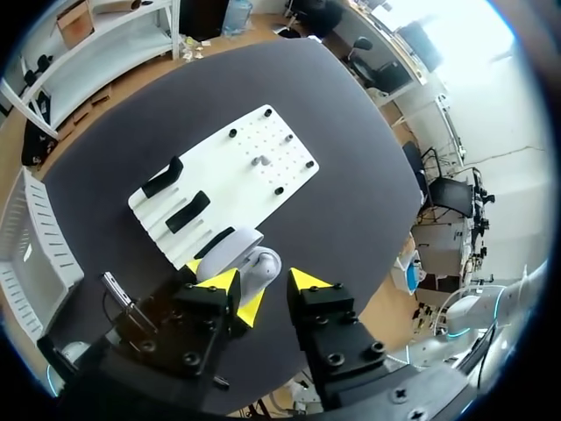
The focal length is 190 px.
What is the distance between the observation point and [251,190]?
286 mm

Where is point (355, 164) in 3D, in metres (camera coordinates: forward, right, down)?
(0.379, 0.193, -0.091)

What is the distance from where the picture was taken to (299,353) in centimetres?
28.5

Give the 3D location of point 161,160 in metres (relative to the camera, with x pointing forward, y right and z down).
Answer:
(0.248, -0.167, -0.069)

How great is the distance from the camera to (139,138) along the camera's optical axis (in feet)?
0.774

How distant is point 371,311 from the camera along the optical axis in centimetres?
114.9

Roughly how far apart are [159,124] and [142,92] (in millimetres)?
97

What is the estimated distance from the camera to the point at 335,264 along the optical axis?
0.332m

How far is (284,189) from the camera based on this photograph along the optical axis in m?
0.294

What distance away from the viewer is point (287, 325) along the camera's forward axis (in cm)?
28.5

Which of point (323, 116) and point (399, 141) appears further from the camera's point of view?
point (399, 141)

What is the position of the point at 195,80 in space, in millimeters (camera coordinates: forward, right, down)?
(276, -141, -239)

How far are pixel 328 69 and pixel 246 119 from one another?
331 mm

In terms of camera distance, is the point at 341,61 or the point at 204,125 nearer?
the point at 204,125

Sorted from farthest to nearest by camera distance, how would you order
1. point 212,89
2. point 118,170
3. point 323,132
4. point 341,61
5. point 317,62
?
point 341,61
point 317,62
point 323,132
point 212,89
point 118,170

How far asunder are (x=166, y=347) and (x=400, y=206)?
1.857 feet

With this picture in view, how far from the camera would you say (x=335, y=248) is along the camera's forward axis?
0.335 metres

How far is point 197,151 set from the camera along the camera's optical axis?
0.263 meters

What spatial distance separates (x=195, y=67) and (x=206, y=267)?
1.243 ft

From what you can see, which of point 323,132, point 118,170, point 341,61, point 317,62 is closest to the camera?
point 118,170

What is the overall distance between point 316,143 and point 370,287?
1.155 ft

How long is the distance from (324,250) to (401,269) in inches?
51.27

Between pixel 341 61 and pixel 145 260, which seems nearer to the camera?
pixel 145 260
